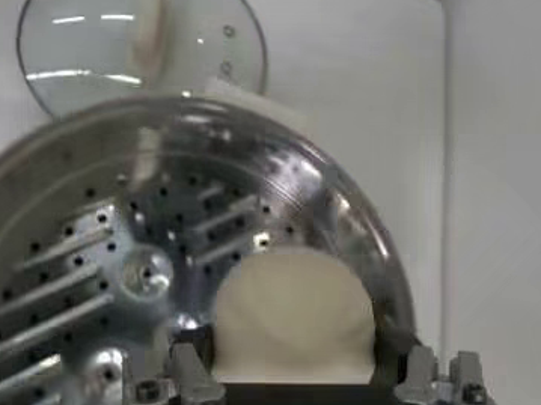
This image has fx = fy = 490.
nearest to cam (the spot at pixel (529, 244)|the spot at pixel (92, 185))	the spot at pixel (92, 185)
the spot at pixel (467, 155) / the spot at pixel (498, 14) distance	17.9 cm
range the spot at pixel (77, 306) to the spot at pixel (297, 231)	17.2 cm
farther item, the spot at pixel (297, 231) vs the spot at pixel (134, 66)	the spot at pixel (134, 66)
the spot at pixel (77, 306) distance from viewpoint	34.0 cm
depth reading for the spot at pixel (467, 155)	60.7 cm
